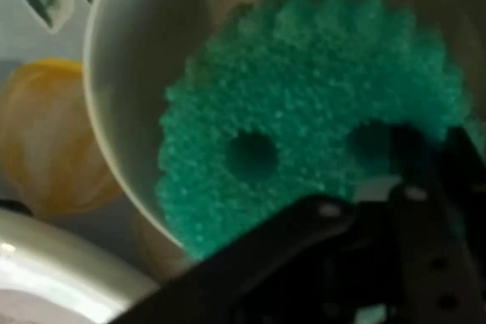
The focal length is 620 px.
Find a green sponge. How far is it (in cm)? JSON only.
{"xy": [322, 67], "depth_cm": 15.6}
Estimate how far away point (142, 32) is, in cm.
20.1
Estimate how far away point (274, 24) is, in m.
0.161
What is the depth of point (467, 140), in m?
0.155
